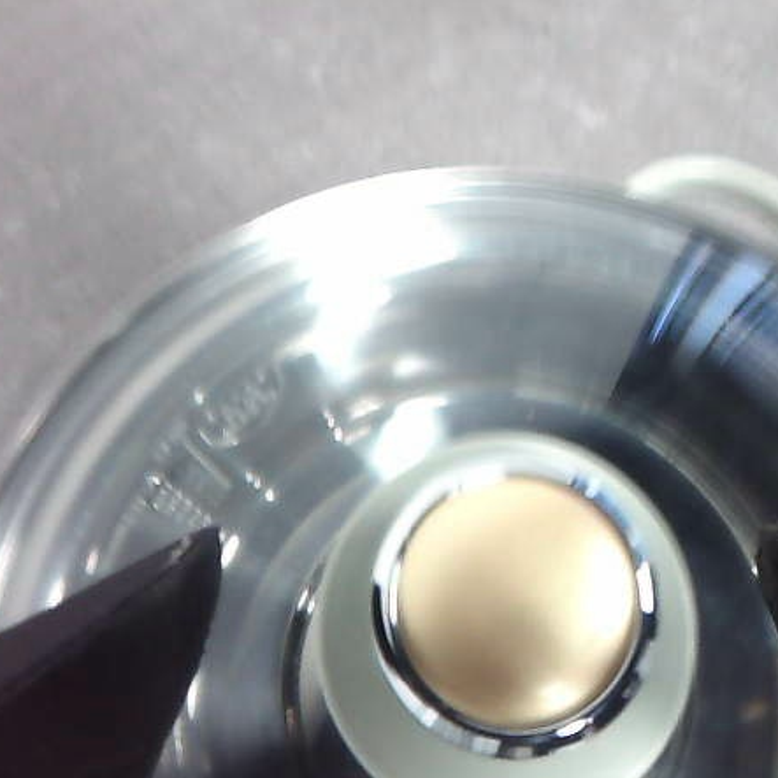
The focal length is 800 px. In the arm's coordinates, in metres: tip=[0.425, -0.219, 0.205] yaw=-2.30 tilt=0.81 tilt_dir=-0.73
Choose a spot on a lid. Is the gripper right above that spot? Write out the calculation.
Lid: pixel (389, 320)
Where the gripper would land: (493, 548)
Offset right in the picture ≈ -0.031 m
Offset up in the picture ≈ 0.087 m
Picture right, in the arm's axes = (cos(yaw), sin(yaw)) = (cos(-2.30), sin(-2.30)) = (-0.666, -0.746)
Picture up, in the arm's axes = (-sin(yaw), cos(yaw)) = (0.746, -0.666)
Move = offset right × picture right + offset up × picture up = -0.031 × (-0.666, -0.746) + 0.087 × (0.746, -0.666) = (0.086, -0.035) m
New position = tip + move = (0.425, -0.219) + (0.086, -0.035) = (0.511, -0.254) m
Length of the move = √(0.086² + (-0.035)²) = 0.093 m
Lined up (within 0.02 m)? 0.093 ≥ 0.02, so no
